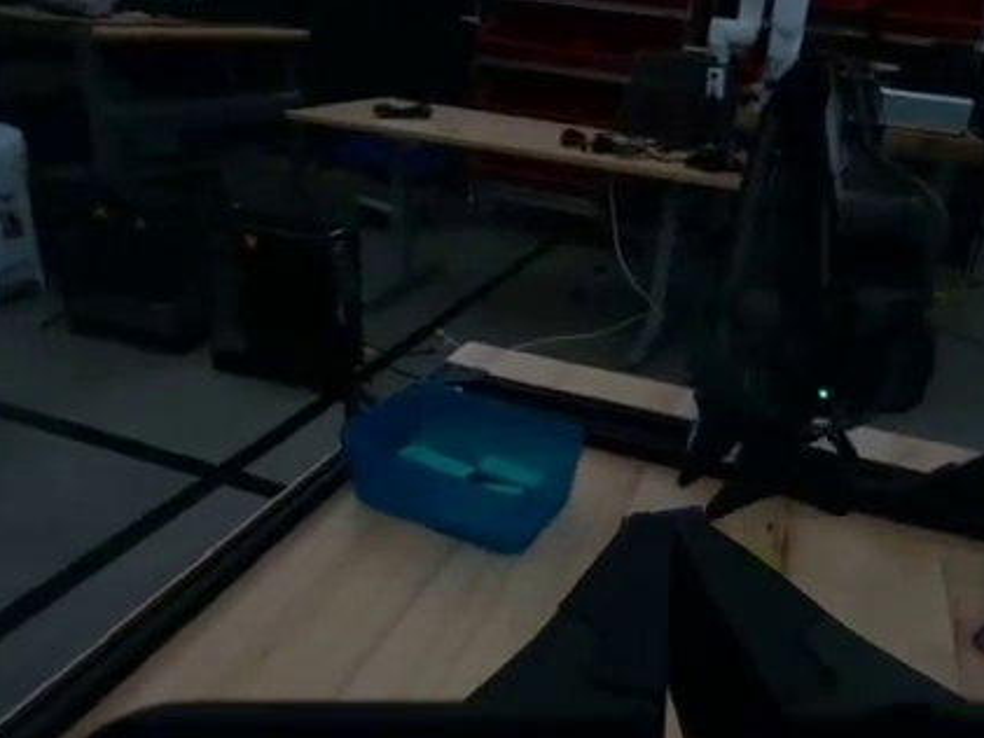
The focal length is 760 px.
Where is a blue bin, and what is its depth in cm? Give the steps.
Pixel: (477, 486)
Edge pixels: (344, 428), (567, 498)
Span in pixels = sqrt((567 - 344)**2 + (498 - 428)**2) = 234 px
Physical span ~ 19.9 cm
Distance = focal length * physical span / span in pixels = 760 * 19.9 / 234 = 64.6 cm
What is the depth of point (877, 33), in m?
3.352
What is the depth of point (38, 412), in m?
2.272
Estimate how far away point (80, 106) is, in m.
3.010
